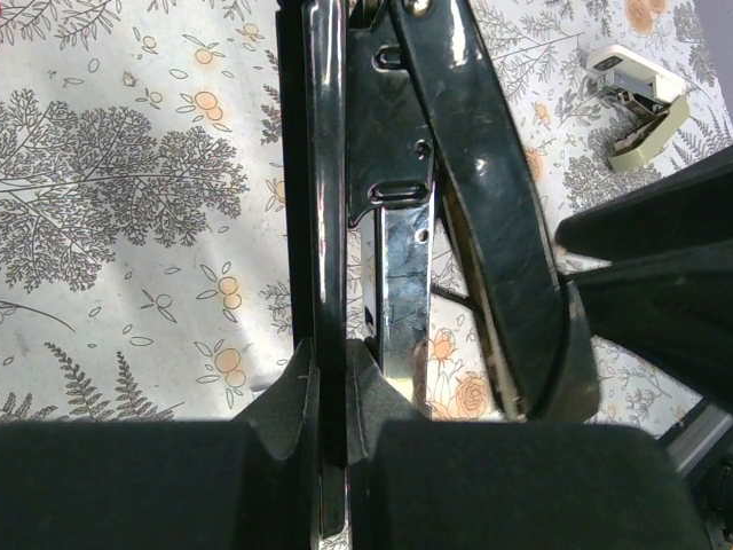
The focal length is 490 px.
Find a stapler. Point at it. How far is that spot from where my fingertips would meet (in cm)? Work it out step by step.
Where the fingertips would meet: at (337, 342), depth: about 14.9 cm
Stapler: at (644, 86), depth: about 40.7 cm
Ahead = object depth - fingertip depth = 40.7 - 14.9 = 25.8 cm
Right of the fingertips: about 25.2 cm
Down from the fingertips: about -18.0 cm
Distance = sqrt(ahead^2 + right^2 + down^2) = sqrt(25.8^2 + 25.2^2 + (-18.0)^2) = 40.3 cm
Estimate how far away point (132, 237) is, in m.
0.227
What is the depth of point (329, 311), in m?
0.109
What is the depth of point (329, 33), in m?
0.089
